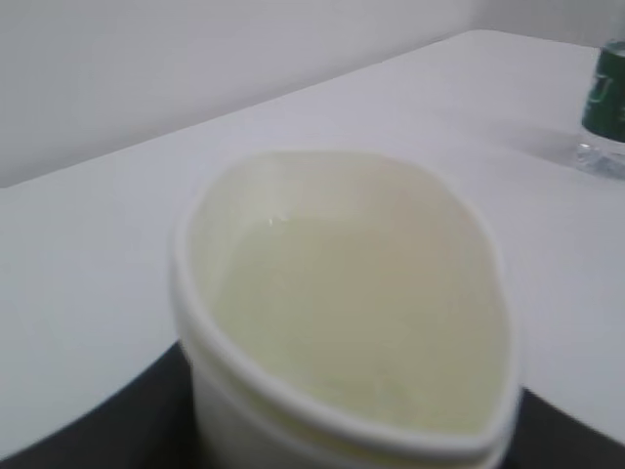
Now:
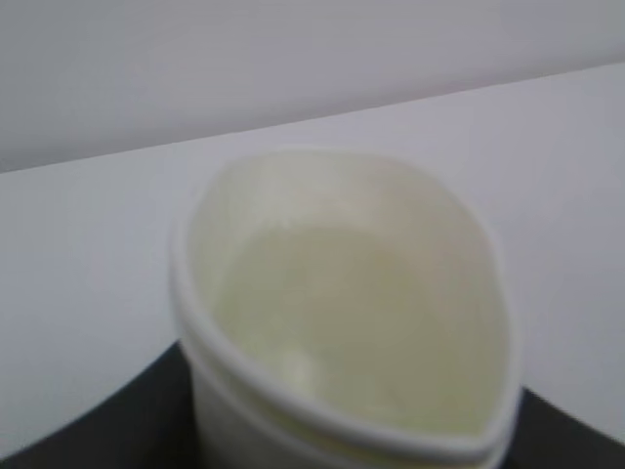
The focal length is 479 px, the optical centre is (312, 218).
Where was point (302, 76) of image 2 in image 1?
[11, 140]
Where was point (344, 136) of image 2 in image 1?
[67, 199]
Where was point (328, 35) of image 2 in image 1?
[30, 96]
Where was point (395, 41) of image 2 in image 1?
[111, 92]
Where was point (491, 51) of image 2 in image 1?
[214, 88]
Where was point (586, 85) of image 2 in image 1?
[301, 109]
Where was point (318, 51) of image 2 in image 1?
[24, 113]
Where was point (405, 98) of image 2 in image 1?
[141, 142]
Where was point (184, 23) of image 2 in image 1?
out of view
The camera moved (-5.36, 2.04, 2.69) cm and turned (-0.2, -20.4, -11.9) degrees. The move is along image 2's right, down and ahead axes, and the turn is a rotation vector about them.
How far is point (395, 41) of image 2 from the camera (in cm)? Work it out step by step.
Match in image 1: (111, 92)
Lens distortion: small
Without the rotation = (111, 92) rotated by (0.2, 20.4, 11.9) degrees = (319, 80)
Shift in x = 319 - 395 = -76 px
Pixels from centre = 319 - 312 = 7 px
Depth = (focal length * move right - pixels from centre * move ahead) / shift = (479 * (-5.36) - 7 * 2.69) / (-76) = (-2567.44 - 18.83) / (-76) = -2586.27 / (-76) = 34.0 cm
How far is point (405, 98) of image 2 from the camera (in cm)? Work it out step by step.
Match in image 1: (141, 142)
Lens distortion: small
Without the rotation = (141, 142) rotated by (0.2, 20.4, 11.9) degrees = (335, 130)
Shift in x = 335 - 405 = -70 px
Pixels from centre = 335 - 312 = 23 px
Depth = (focal length * move right - pixels from centre * move ahead) / shift = (479 * (-5.36) - 23 * 2.69) / (-70) = (-2567.44 - 61.87) / (-70) = -2629.31 / (-70) = 37.6 cm
